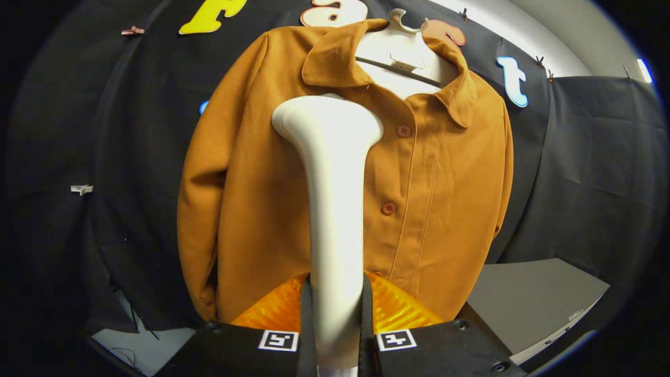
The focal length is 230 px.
> Give the depth of the garment steamer relative to the camera. I need it in cm. Format: JSON
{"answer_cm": 12.4}
> From where this photo was taken, how far away is the jacket seen at [278, 196] (cm)? Format: JSON
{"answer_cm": 22.9}
